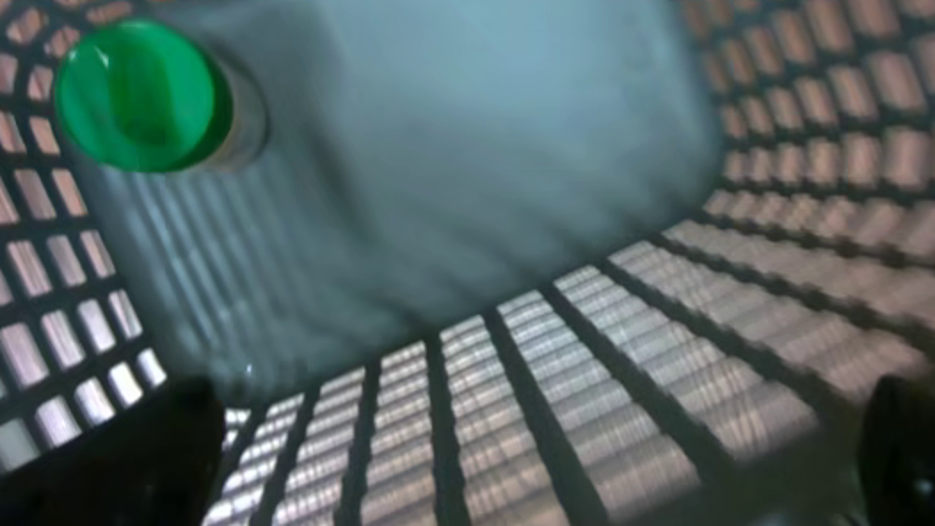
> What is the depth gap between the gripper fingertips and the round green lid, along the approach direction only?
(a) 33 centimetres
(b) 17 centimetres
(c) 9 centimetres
b
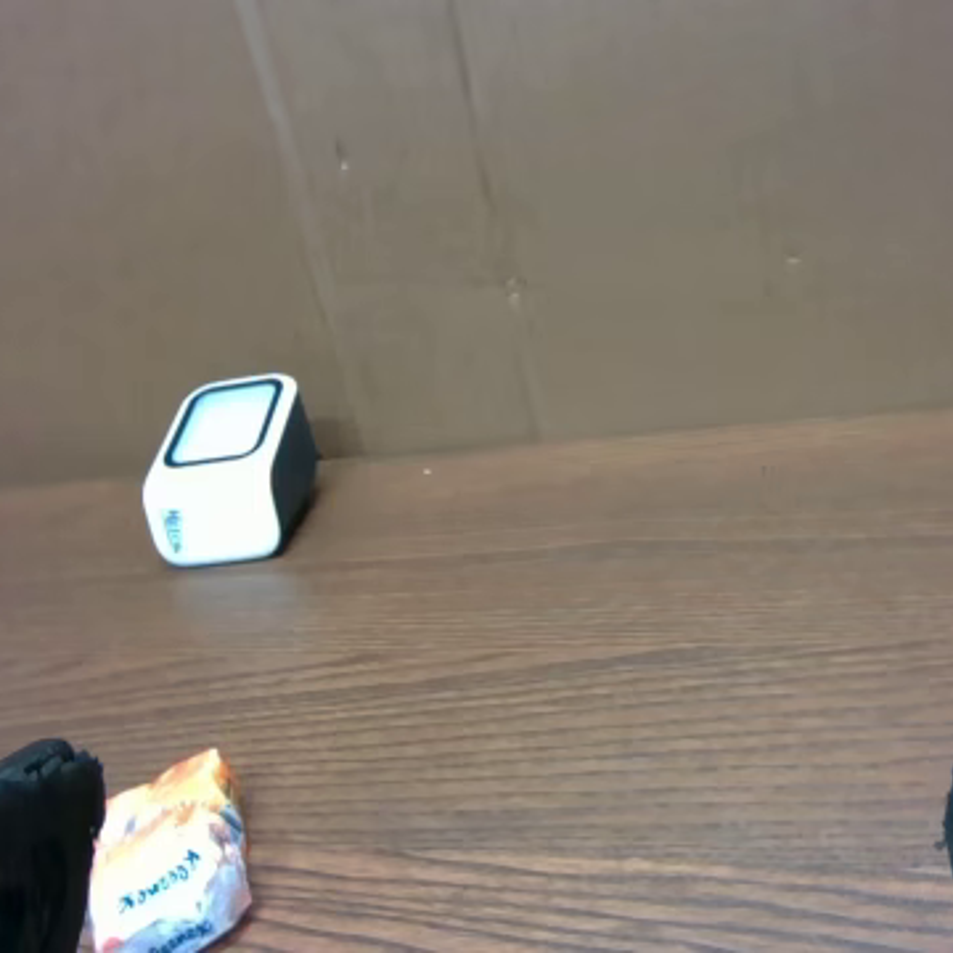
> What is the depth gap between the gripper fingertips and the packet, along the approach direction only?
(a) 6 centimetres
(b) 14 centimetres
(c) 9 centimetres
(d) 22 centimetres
b
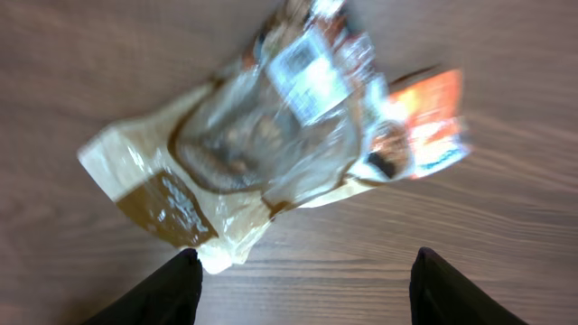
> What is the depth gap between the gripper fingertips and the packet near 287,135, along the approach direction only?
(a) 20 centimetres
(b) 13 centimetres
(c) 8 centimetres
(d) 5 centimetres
b
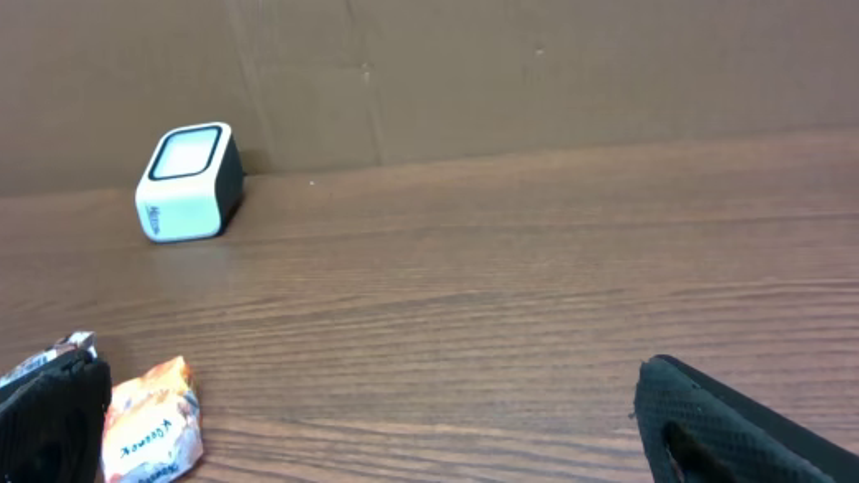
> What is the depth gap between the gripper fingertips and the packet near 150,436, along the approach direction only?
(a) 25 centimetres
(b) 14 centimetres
b
